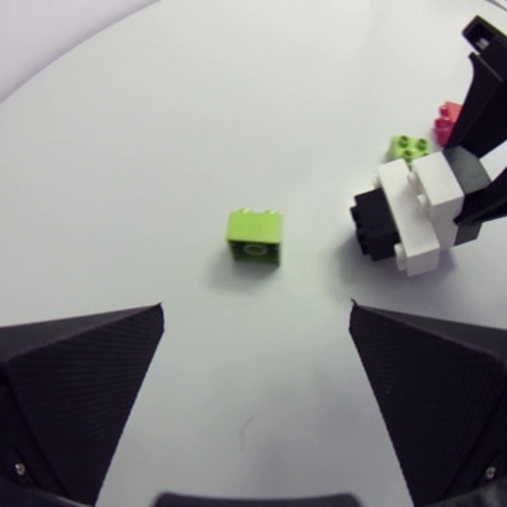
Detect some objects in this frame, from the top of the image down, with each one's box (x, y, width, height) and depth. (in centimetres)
red toy brick: [434, 101, 28, 47], 22.7 cm
green toy brick: [389, 135, 41, 28], 21.7 cm
green toy brick: [227, 208, 55, 57], 18.0 cm

